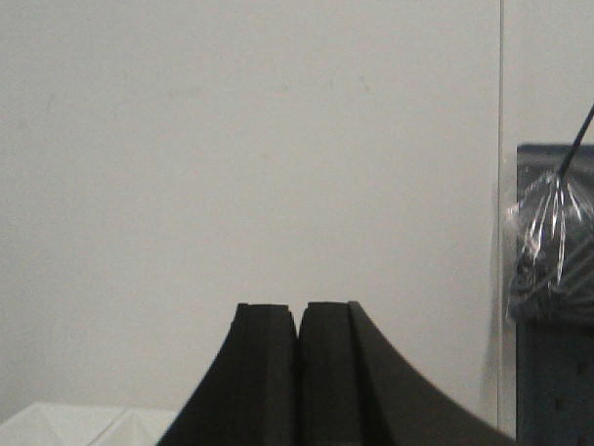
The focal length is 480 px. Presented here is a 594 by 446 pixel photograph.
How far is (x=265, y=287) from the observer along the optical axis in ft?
2.75

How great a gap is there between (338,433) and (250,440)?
1.4 centimetres

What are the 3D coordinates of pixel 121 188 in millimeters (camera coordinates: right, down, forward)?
(-307, -61, 854)

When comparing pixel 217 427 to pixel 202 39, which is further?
pixel 202 39

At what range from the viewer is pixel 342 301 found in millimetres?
801

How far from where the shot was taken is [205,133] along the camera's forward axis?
84.5 centimetres

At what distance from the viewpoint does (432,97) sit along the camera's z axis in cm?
82.1

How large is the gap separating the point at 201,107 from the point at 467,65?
0.46 metres

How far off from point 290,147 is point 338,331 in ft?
2.47

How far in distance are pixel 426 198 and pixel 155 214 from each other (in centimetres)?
46.5

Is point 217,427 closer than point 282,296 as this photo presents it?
Yes

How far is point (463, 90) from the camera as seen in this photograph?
817 millimetres

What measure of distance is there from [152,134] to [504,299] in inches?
25.74

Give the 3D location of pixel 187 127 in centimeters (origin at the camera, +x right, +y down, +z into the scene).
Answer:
(-19.2, -16.6, 84.7)

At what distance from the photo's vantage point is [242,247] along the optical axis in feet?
2.75

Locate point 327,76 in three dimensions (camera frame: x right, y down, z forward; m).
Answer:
(0.053, -0.251, 0.831)

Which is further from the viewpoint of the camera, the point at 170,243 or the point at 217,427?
the point at 170,243

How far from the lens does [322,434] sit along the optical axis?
0.244ft

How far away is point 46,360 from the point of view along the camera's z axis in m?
0.86

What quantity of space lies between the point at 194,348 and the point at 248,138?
37.3 cm

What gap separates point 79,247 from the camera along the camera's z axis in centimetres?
85.8
